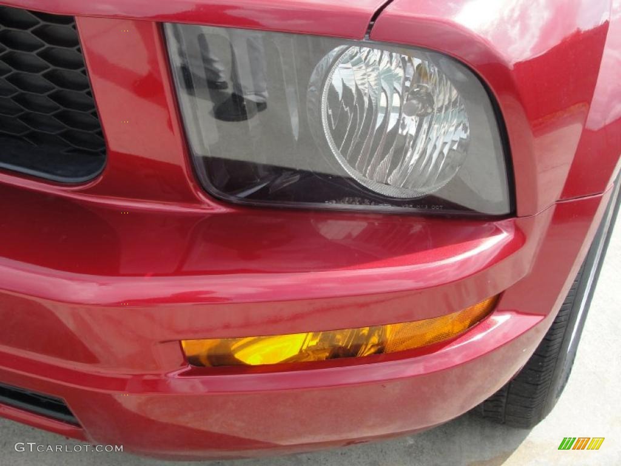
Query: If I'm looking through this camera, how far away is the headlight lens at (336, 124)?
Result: 1.131 m.
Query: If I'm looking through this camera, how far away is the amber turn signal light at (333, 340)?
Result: 1.146 m.
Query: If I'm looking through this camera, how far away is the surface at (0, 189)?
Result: 1.220 m.
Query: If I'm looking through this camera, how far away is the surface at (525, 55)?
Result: 1.074 m.
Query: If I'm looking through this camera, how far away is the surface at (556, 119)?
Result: 1.109 m.
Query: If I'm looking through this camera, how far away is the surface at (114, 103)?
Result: 1.119 m.
